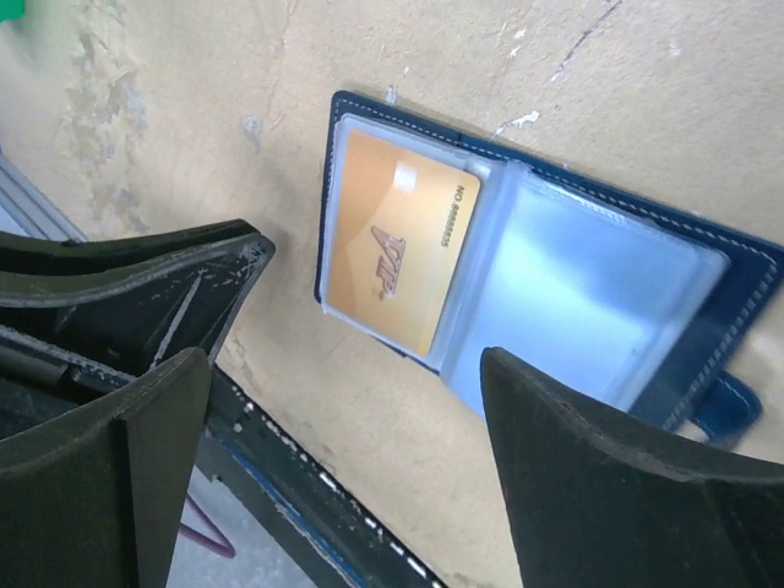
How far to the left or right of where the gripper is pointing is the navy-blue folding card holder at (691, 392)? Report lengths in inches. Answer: Estimate: 4.2 inches to the right.
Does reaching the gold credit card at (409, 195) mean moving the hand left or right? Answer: Should be right.
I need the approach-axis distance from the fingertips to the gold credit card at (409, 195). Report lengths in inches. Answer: 2.8 inches or so.
